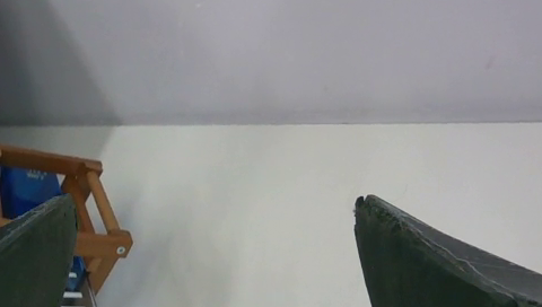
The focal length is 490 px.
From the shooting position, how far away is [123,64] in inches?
29.15

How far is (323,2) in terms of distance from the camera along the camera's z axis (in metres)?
0.629

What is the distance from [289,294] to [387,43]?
1.133 feet

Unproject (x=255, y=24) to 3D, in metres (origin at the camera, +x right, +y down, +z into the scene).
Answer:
(-0.022, -0.176, 0.663)

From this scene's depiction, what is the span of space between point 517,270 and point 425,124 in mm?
645

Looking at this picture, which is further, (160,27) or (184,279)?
(160,27)

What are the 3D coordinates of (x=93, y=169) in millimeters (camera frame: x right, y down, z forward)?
(-186, 17, 494)

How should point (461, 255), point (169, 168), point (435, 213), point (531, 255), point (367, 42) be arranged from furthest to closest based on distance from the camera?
point (169, 168), point (367, 42), point (435, 213), point (531, 255), point (461, 255)

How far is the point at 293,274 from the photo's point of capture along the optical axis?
561mm

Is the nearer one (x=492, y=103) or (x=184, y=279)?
(x=184, y=279)

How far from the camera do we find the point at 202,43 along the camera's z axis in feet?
2.281

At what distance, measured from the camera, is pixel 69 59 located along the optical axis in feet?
2.454

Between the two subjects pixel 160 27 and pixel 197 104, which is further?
pixel 197 104

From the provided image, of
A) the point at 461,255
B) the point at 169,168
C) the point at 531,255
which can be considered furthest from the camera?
the point at 169,168

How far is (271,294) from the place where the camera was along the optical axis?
1.792 ft

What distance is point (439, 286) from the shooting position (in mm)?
96

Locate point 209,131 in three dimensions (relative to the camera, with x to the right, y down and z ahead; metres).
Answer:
(-0.099, -0.035, 0.767)

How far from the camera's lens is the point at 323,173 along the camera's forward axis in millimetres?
670

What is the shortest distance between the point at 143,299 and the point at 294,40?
38.8cm

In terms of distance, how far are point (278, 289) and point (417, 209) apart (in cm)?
19.6

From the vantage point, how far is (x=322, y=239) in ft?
1.938

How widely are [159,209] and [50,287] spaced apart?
54.9 centimetres

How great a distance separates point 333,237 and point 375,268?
1.527 ft
